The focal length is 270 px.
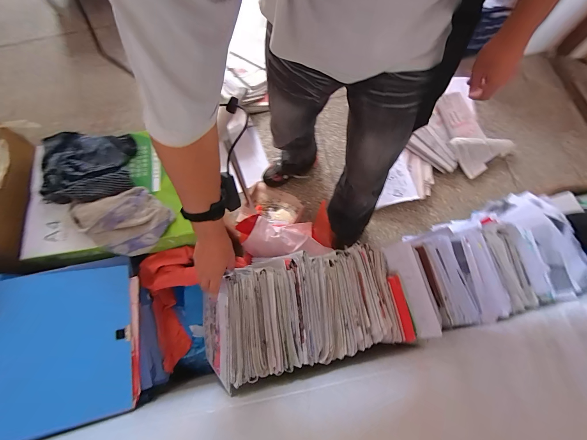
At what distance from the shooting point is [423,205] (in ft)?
3.917

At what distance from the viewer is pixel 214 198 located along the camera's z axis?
45.0 centimetres

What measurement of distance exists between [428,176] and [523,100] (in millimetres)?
696

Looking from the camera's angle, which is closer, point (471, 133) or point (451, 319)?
point (451, 319)

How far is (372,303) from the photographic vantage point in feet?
2.027

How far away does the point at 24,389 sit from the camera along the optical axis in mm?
602

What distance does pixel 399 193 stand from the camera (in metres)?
1.181

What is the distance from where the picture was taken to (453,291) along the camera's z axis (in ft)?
2.411

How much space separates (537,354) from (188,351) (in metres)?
0.896

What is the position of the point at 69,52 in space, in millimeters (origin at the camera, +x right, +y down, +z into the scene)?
(-1359, -1016, 1663)

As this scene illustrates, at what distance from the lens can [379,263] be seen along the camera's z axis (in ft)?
2.144

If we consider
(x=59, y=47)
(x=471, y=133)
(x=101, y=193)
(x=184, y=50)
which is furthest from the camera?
(x=59, y=47)

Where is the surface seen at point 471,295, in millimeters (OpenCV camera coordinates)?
(466, 197, 716)

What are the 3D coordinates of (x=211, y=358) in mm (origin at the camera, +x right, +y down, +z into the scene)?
(-215, 362, 719)

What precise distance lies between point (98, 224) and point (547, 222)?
1.253 meters

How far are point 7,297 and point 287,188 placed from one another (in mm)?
968

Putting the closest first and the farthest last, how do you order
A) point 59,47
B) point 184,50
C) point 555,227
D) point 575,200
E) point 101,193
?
point 184,50 < point 101,193 < point 555,227 < point 575,200 < point 59,47

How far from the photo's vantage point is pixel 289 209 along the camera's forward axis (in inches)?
48.04

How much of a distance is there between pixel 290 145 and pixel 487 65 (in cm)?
54.2

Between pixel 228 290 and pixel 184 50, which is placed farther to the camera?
pixel 228 290

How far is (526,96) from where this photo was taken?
1352 millimetres

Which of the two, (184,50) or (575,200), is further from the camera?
(575,200)

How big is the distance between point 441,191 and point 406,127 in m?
0.765
